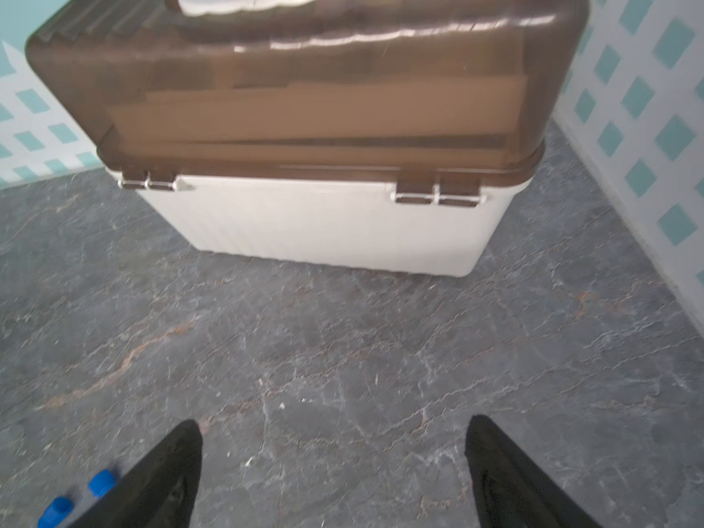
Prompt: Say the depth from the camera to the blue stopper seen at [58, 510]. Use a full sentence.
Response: The estimated depth of the blue stopper seen at [58, 510] from the camera is 0.256 metres.

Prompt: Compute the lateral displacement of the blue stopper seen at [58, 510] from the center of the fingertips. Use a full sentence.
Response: The off-center distance of the blue stopper seen at [58, 510] from the gripper centerline is 0.226 metres to the left.

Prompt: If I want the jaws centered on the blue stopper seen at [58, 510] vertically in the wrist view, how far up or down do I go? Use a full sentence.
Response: In the eye-in-hand camera, the up/down gap between the gripper's aim and the blue stopper seen at [58, 510] is 0.194 metres down.

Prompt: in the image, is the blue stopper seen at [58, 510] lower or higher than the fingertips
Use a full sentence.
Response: In the image, the blue stopper seen at [58, 510] appears lower than the fingertips.

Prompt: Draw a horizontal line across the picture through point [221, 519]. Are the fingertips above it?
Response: Yes.

